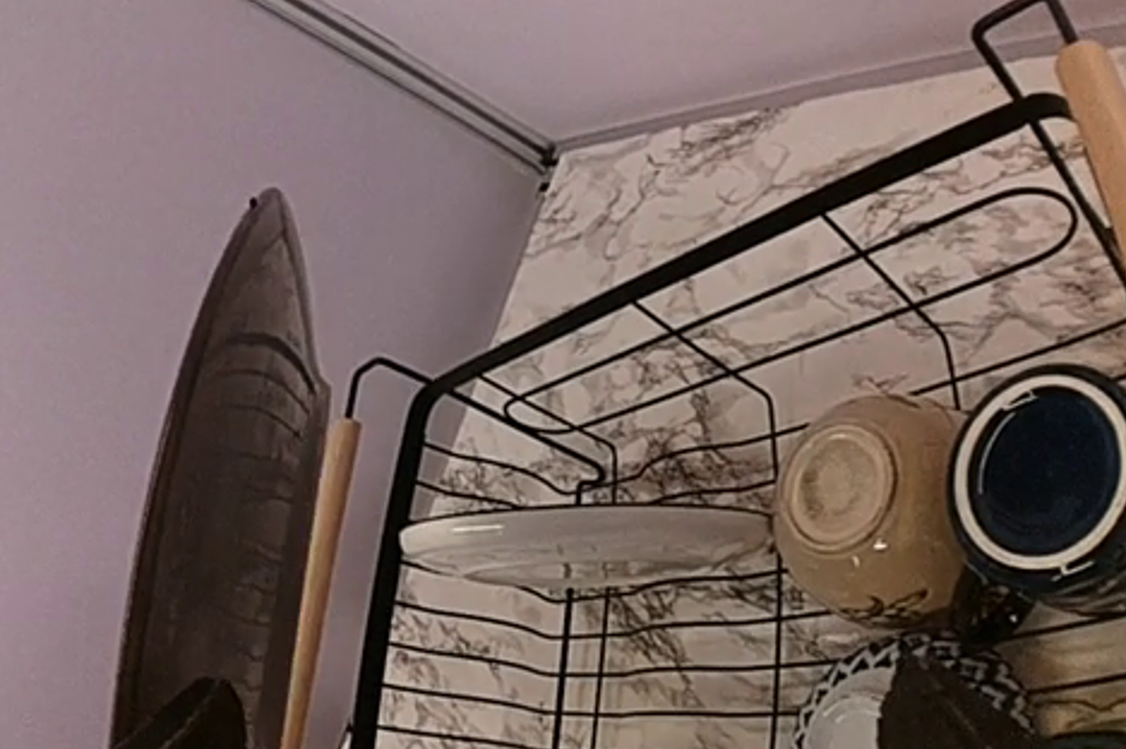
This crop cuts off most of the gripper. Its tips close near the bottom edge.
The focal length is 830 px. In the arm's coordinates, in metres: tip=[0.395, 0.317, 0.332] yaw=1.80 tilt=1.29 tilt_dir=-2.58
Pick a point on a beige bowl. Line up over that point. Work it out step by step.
Beige bowl: pixel (860, 529)
Going straight down, the gripper lands at: (1121, 741)
Offset right in the image ≈ -0.068 m
Offset up in the image ≈ 0.112 m
Image right, in the arm's axes = (cos(yaw), sin(yaw)) = (cos(1.80), sin(1.80)) = (-0.227, 0.974)
Image up, in the arm's axes = (-sin(yaw), cos(yaw)) = (-0.974, -0.227)
Move = offset right × image right + offset up × image up = -0.068 × (-0.227, 0.974) + 0.112 × (-0.974, -0.227) = (-0.094, -0.092) m
Target = tip + move = (0.395, 0.317) + (-0.094, -0.092) = (0.301, 0.225) m
Length of the move = √((-0.094)² + (-0.092)²) = 0.132 m
Lined up already (within 0.02 m)? 0.132 ≥ 0.02, so no
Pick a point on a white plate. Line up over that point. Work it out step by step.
White plate: pixel (550, 548)
Going straight down, the gripper lands at: (1121, 741)
Offset right in the image ≈ -0.181 m
Offset up in the image ≈ 0.124 m
Image right, in the arm's axes = (cos(yaw), sin(yaw)) = (cos(1.80), sin(1.80)) = (-0.227, 0.974)
Image up, in the arm's axes = (-sin(yaw), cos(yaw)) = (-0.974, -0.227)
Move = offset right × image right + offset up × image up = -0.181 × (-0.227, 0.974) + 0.124 × (-0.974, -0.227) = (-0.080, -0.204) m
Target = tip + move = (0.395, 0.317) + (-0.080, -0.204) = (0.315, 0.113) m
Length of the move = √((-0.080)² + (-0.204)²) = 0.219 m
Lined up already (within 0.02 m)? 0.219 ≥ 0.02, so no
